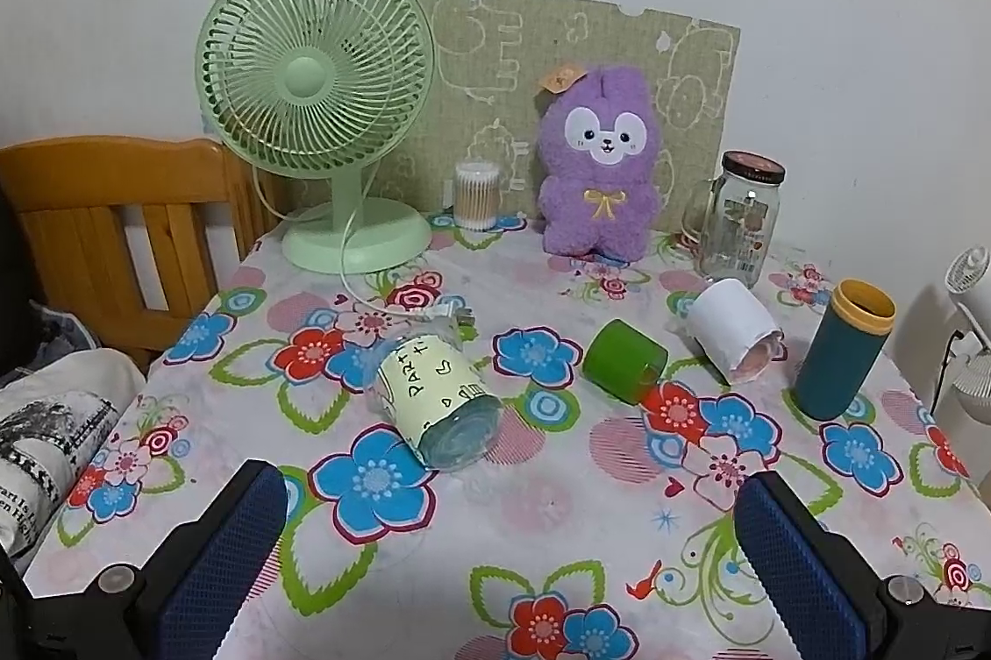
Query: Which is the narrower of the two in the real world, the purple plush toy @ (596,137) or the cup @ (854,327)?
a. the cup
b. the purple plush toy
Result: a. the cup
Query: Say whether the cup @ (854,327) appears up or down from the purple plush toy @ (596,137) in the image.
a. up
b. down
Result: b. down
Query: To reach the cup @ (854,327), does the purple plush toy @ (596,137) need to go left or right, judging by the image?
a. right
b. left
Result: a. right
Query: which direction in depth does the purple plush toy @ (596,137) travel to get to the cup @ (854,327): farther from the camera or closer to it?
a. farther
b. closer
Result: b. closer
